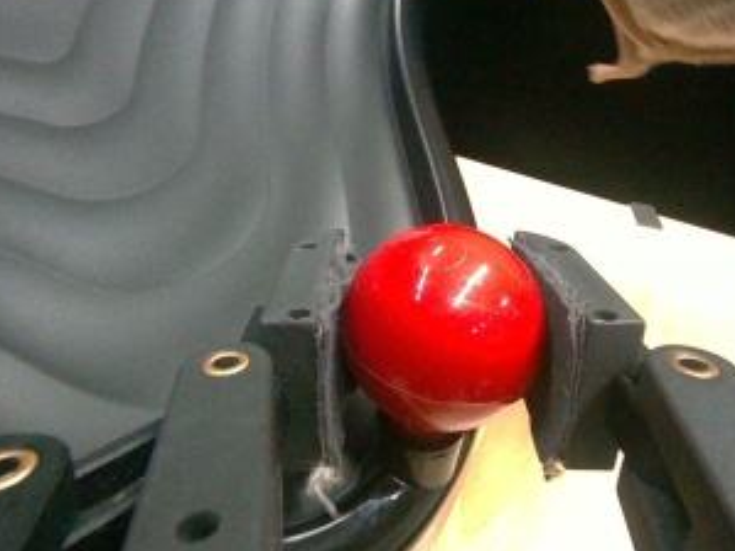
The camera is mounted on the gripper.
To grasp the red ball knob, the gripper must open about 0.03m.
